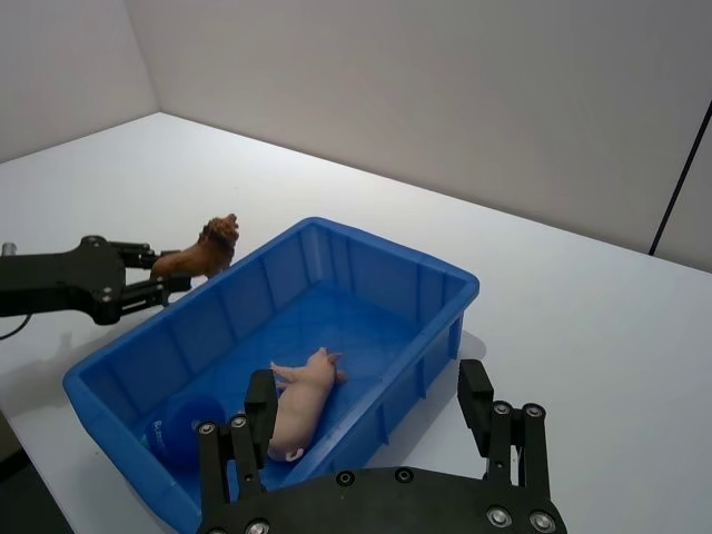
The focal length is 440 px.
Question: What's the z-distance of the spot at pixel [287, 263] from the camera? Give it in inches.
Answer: 15.8

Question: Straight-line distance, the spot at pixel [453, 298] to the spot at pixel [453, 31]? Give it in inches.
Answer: 12.5

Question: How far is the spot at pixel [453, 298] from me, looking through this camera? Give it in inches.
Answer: 12.2

